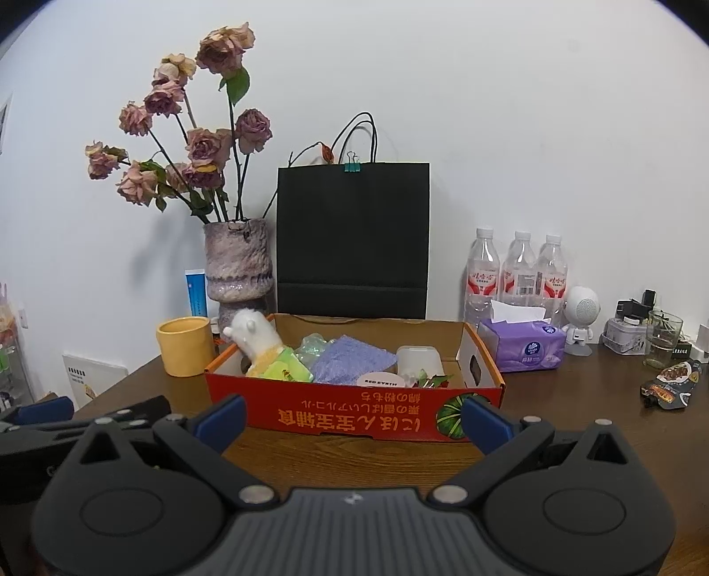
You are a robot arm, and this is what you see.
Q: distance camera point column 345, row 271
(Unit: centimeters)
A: 53.4 centimeters
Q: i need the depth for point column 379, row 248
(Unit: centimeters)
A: 51.5 centimeters
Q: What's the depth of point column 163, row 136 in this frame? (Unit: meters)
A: 0.624 meters
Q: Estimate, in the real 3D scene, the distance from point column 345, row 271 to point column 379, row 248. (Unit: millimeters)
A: 66 millimeters
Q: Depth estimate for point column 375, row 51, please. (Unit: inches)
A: 20.1 inches
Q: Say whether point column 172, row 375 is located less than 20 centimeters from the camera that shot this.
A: nope
